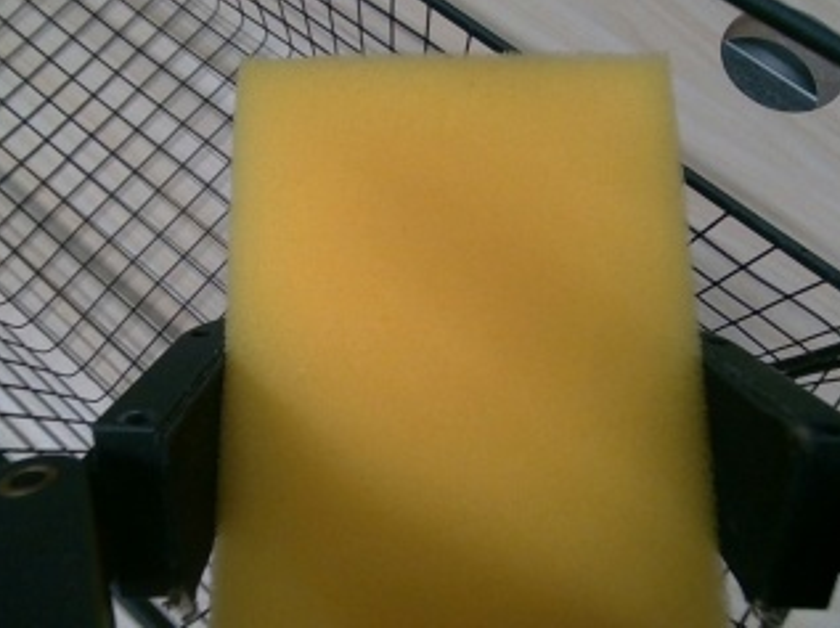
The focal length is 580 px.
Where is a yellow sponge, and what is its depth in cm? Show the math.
Location: (454, 337)
Edge pixels: (229, 341), (698, 341)
Apparent span = 698 − 229 = 469 px
Physical span ≈ 6.8 cm
Depth = focal length × physical span / apparent span = 580 × 6.8 / 469 = 8.4 cm
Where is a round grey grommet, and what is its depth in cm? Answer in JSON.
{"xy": [783, 62], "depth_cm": 23.6}
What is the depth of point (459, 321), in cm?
8.3
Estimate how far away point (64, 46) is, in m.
0.23
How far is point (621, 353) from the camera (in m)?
0.08
